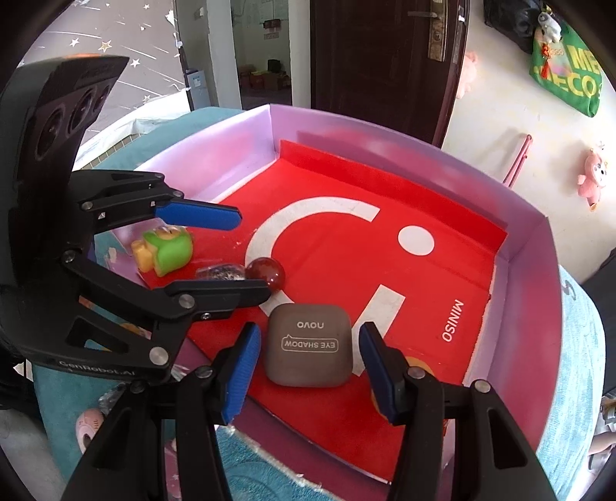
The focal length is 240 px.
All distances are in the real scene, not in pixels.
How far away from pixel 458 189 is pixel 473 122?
3.167ft

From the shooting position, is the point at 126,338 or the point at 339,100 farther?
the point at 339,100

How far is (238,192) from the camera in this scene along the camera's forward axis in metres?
0.226

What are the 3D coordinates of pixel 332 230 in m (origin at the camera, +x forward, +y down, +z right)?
(0.191, -0.030, 0.019)

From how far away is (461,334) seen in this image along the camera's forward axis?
132 millimetres

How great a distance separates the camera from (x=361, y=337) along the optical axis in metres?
0.110

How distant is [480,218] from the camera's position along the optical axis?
0.523 ft

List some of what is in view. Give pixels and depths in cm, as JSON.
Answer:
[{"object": "brown eyeshadow case", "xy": [310, 348], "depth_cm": 11.7}]

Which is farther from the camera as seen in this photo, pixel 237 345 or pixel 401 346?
pixel 401 346

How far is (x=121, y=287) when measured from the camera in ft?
0.223

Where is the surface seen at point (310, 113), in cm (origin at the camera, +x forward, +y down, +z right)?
(20.6, -15.7, 0.2)

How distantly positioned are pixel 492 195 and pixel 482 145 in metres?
0.974

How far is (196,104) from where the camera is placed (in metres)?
1.572

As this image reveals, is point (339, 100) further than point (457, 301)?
Yes

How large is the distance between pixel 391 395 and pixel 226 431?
0.322 ft

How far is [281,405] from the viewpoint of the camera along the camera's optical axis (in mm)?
114

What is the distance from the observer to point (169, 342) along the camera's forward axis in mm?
72

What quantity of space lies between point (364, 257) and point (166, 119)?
73.7 centimetres
